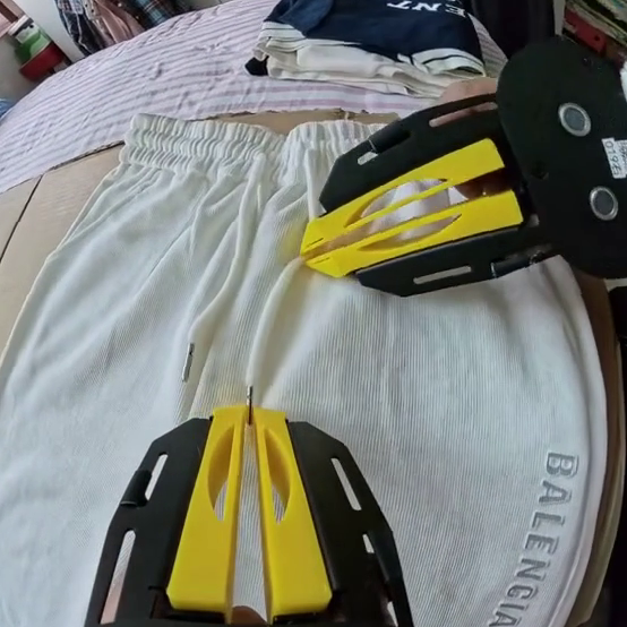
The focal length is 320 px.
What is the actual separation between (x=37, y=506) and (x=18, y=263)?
1.447 feet

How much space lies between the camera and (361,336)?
0.265m

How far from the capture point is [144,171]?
0.391 metres

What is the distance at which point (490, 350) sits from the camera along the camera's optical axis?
0.829ft

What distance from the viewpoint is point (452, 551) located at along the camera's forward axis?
19.8cm

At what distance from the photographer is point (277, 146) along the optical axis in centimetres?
35.9

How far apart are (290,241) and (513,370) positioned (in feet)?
0.729

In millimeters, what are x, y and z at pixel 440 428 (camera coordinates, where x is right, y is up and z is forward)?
(105, -84, 237)

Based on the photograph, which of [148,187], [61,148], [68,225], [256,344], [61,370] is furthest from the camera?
[61,148]

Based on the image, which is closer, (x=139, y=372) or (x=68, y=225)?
(x=139, y=372)

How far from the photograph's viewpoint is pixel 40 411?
0.285 m

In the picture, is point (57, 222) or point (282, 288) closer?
point (282, 288)

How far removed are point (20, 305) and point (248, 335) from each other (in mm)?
420

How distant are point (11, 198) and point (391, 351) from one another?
0.894 meters

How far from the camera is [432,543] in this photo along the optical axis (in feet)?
0.666

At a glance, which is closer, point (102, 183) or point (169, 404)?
point (169, 404)

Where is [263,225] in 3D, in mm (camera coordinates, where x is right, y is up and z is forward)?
(-46, 87, 313)

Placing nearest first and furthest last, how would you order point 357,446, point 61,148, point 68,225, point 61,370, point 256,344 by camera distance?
point 357,446, point 256,344, point 61,370, point 68,225, point 61,148

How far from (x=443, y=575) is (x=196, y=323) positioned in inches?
11.84

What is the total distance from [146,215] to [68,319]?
165 mm

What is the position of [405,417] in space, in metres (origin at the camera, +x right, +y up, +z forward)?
(0.076, -0.077, 0.243)

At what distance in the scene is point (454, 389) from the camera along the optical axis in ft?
0.815

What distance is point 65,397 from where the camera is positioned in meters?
0.287
